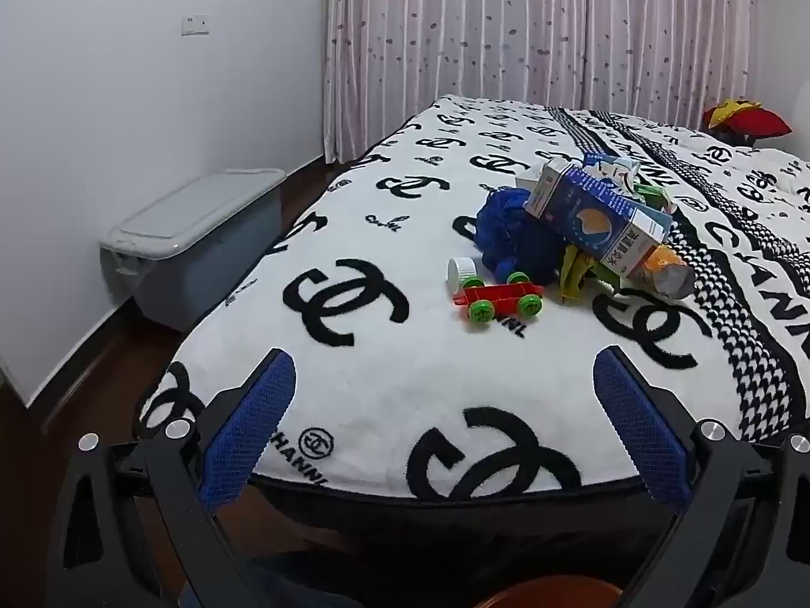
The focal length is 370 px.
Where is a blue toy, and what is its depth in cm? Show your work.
Pixel: (514, 241)
Opposite edges: (486, 201), (547, 283)
Apparent size = √((547 − 486)² + (283 − 201)²) = 102 px
True size ≈ 9.5 cm
Depth = focal length × true size / apparent size = 370 × 9.5 / 102 = 34.5 cm
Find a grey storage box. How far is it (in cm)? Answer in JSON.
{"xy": [179, 254], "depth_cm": 84.0}
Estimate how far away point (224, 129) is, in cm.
142.1
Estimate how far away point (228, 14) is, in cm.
120.7
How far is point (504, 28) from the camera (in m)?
2.027
